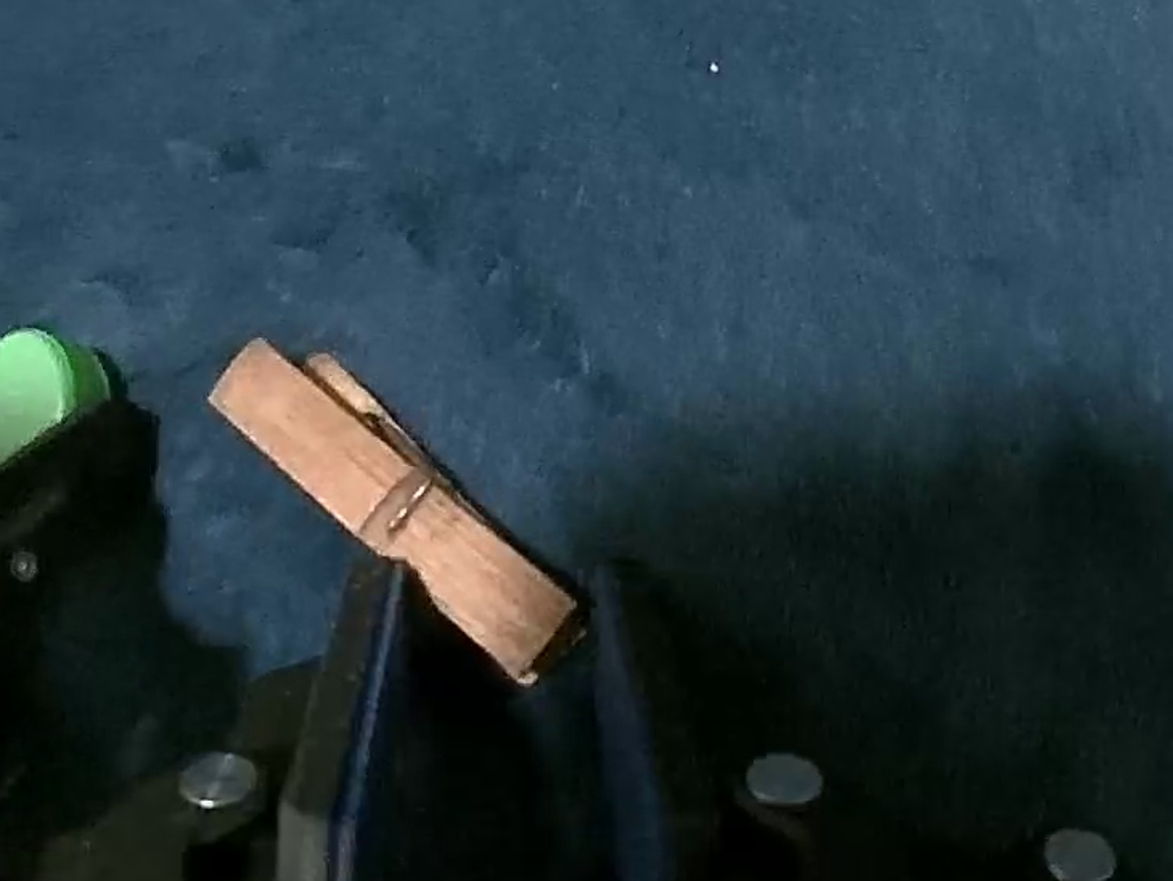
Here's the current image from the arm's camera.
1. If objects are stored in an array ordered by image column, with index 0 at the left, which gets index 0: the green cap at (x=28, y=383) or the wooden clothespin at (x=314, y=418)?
The green cap.
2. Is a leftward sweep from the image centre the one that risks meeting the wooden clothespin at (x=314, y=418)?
Yes.
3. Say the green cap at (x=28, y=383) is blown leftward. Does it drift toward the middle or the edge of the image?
The edge.
